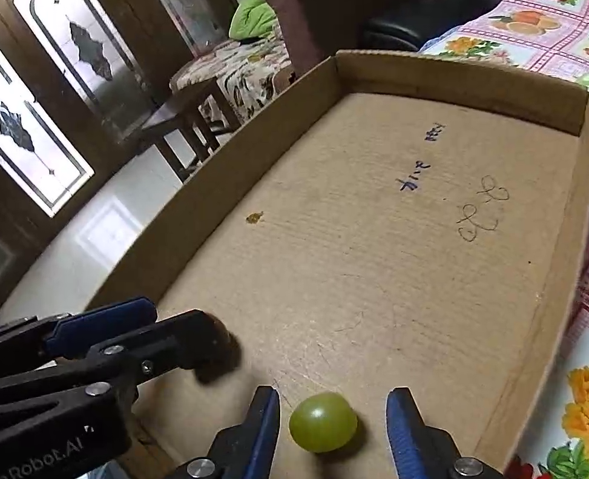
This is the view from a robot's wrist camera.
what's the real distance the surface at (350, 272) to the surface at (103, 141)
About 3.0 m.
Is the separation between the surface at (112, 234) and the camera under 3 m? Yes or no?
Yes.
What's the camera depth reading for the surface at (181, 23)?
About 2.6 m.
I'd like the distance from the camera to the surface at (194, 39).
About 2.8 m.
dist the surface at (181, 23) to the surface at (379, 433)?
About 3.3 m.
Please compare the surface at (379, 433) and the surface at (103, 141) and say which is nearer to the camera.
The surface at (379, 433).
